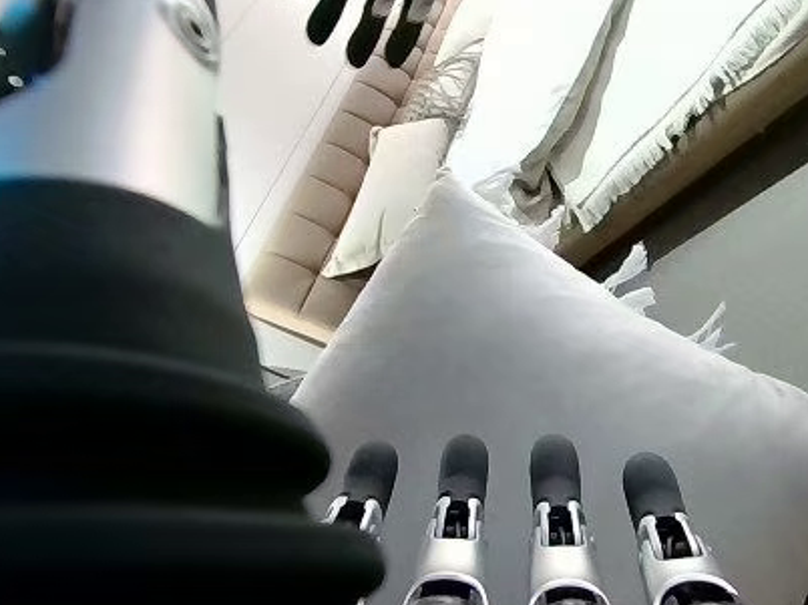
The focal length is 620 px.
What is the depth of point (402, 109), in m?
2.549
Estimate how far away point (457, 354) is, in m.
0.419
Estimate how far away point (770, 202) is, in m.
1.167
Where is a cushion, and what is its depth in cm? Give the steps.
Position in the image: (409, 149)
Edges: (363, 268), (416, 121)
Size in pixels = √((416 − 363)² + (268 − 121)²) = 156 px
Real size ≈ 59.9 cm
Distance = focal length × real size / size in pixels = 620 × 59.9 / 156 = 238.1 cm
